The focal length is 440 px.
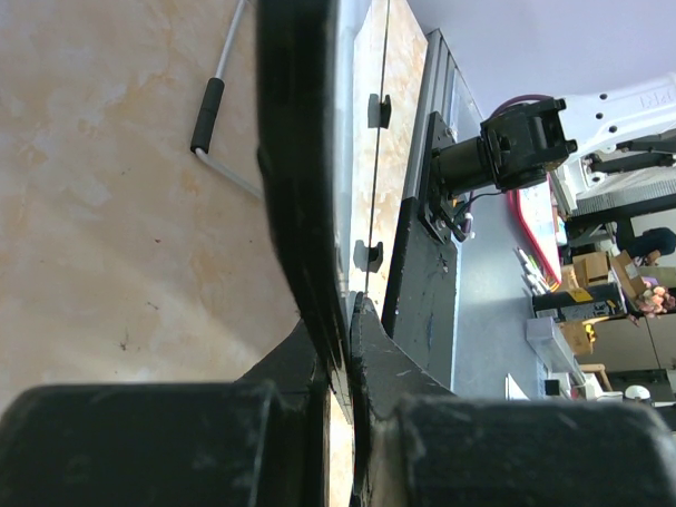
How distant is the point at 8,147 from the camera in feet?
0.568

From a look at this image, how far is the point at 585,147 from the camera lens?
1.466 ft

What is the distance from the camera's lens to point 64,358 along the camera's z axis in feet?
0.571

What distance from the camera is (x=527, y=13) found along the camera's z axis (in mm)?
686

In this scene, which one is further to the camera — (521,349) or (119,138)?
(521,349)

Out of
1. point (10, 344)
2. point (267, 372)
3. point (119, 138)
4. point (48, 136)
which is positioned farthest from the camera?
point (119, 138)

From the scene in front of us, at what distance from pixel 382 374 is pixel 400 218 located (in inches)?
15.52

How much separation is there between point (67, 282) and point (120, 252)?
28 millimetres

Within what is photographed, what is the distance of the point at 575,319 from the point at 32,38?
32.58 inches

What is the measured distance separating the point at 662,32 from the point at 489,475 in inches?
35.27

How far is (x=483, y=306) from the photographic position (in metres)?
0.603

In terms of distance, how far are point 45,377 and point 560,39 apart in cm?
83.1

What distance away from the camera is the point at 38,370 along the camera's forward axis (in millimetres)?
166

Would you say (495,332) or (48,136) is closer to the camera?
(48,136)

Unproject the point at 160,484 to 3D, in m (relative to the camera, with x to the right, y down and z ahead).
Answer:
(-0.012, 0.016, 0.030)

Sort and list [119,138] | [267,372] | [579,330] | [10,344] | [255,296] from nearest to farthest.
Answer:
[267,372]
[10,344]
[119,138]
[255,296]
[579,330]

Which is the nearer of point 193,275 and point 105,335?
point 105,335

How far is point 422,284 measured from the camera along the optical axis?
456 millimetres

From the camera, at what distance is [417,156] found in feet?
1.712

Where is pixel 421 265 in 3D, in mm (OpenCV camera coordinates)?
(89, 13, 465)

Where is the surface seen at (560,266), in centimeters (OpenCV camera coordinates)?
(52.2, 3.1, 101.4)

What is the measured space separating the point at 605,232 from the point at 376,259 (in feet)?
15.332

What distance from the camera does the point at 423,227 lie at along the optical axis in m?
0.488
